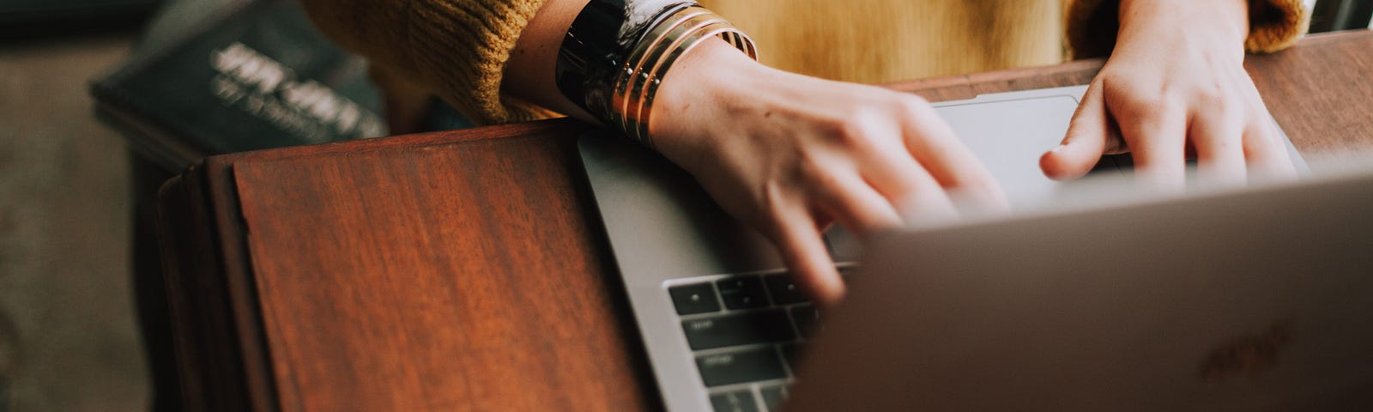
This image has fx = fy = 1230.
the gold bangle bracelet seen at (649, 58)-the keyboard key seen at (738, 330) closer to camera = keyboard key
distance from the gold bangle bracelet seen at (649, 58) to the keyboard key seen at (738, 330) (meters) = 0.14
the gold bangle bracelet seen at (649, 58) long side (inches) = 2
